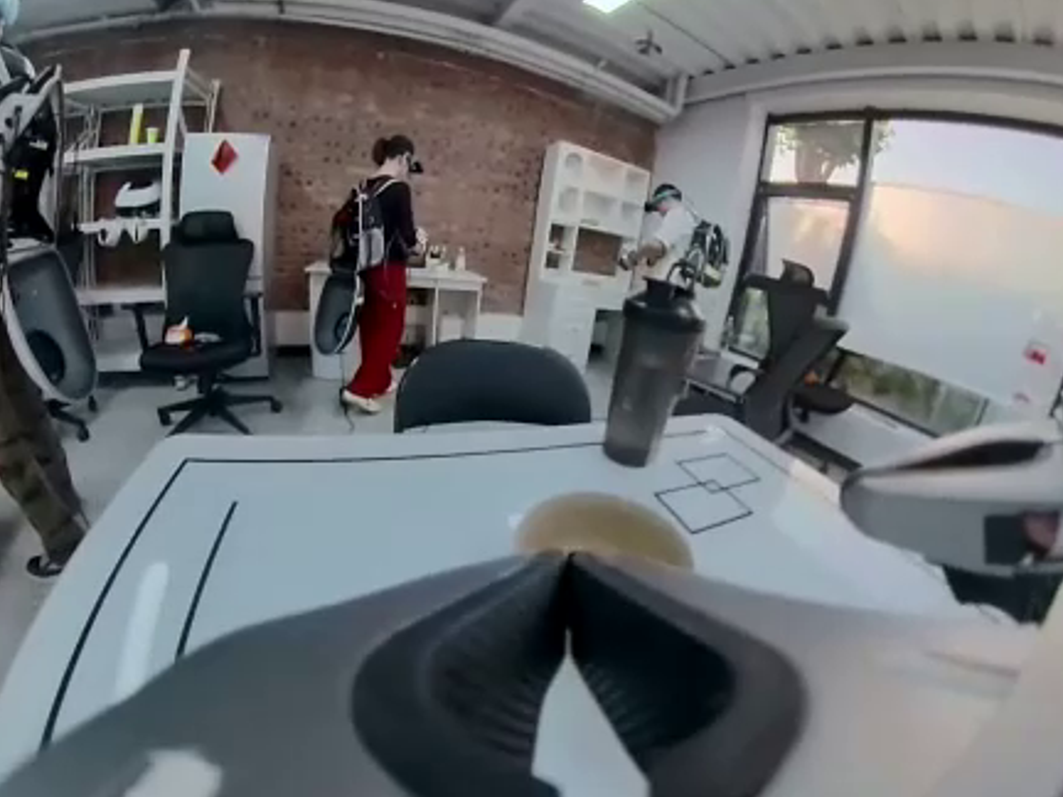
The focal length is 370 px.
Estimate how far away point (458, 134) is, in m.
2.702
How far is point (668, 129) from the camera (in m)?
3.452
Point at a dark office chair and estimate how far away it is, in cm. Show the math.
Location: (493, 389)
Edges: (398, 386), (582, 378)
Size in pixels = sqrt((582 - 398)**2 + (386 - 378)**2) = 184 px
Actual size ~ 42.2 cm
Depth = focal length * actual size / size in pixels = 370 * 42.2 / 184 = 84.9 cm
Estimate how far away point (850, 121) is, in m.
2.172
